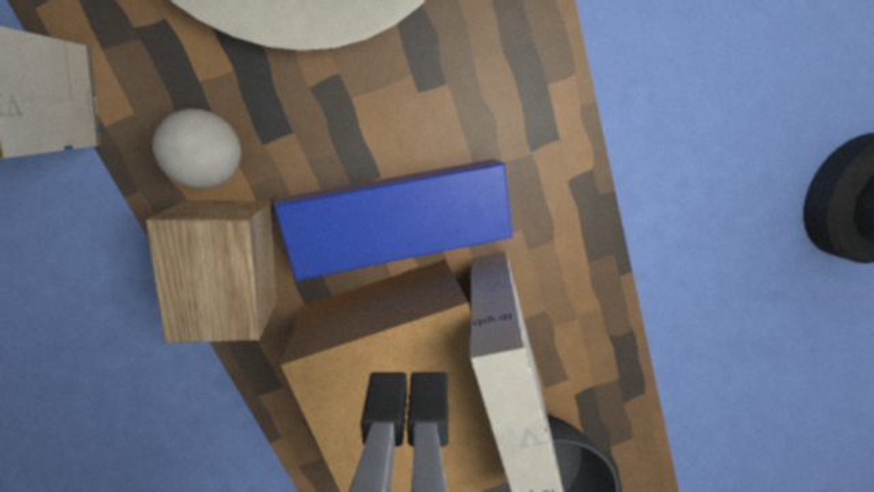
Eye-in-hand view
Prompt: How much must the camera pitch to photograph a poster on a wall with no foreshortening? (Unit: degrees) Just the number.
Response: 71

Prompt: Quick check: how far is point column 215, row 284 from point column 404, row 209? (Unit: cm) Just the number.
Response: 10.4

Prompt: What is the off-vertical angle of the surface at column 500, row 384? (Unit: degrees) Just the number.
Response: 77

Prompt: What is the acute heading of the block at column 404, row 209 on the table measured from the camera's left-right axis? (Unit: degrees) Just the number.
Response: 9

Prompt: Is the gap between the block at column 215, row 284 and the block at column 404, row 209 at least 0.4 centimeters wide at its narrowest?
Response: yes

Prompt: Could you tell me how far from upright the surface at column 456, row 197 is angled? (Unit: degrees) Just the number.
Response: 90

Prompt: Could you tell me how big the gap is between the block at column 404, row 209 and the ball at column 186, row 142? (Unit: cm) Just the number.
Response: 2.6

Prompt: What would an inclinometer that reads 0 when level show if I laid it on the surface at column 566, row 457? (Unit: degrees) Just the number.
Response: 0

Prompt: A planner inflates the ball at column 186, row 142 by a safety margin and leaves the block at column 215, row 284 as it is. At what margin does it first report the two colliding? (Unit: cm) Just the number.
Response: 1.0

